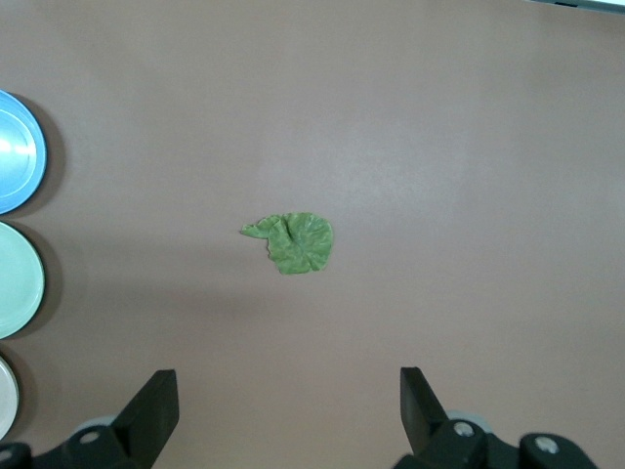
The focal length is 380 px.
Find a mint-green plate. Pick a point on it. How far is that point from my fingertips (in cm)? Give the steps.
Where the fingertips would meet: at (289, 373), depth ≈ 16.4 cm
Mint-green plate: at (18, 281), depth ≈ 60.2 cm
Forward = object depth − fingertip depth = 60.2 − 16.4 = 43.8 cm
Right of the fingertips ≈ -46.6 cm
Down from the fingertips ≈ 1.4 cm
Straight-line distance = √(forward² + right² + down²) = √(43.8² + (-46.6)² + 1.4²) = 64.0 cm
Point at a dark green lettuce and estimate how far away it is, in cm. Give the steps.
Pixel: (298, 242)
Opposite edges: (285, 214), (291, 273)
Size in the image = √((291 − 285)² + (273 − 214)²) = 59 px
Real size ≈ 9.8 cm
Depth = focal length × real size ÷ size in the image = 380 × 9.8 ÷ 59 = 63.1 cm
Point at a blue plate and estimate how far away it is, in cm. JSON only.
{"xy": [18, 150], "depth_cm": 58.5}
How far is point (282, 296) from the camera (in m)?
0.631
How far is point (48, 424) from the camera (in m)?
0.633
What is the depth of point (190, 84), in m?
0.596
